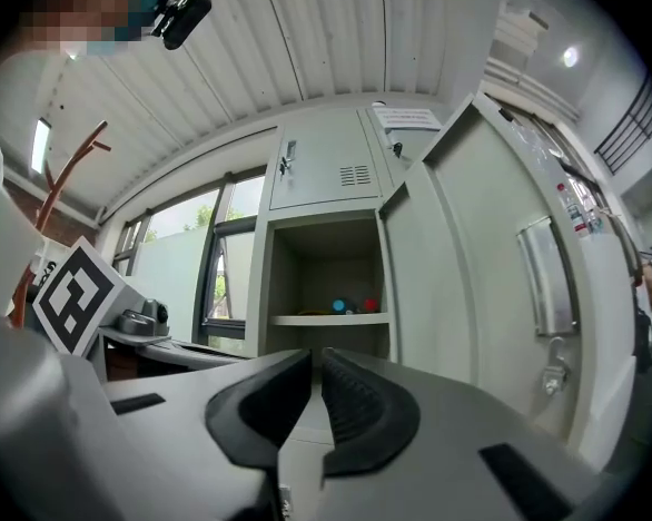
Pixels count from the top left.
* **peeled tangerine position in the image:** Not found
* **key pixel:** column 288, row 160
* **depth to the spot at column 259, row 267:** 333 mm
